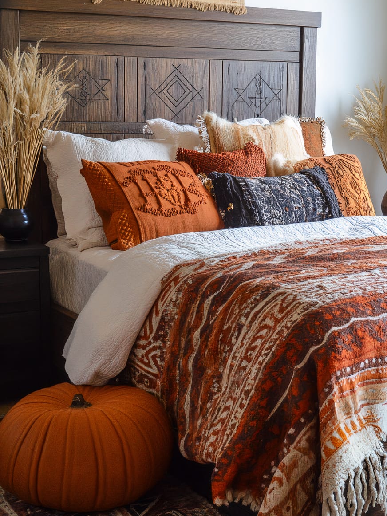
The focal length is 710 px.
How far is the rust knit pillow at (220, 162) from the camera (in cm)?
306.6
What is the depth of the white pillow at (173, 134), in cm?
328.9
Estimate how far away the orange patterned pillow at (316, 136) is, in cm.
356.6
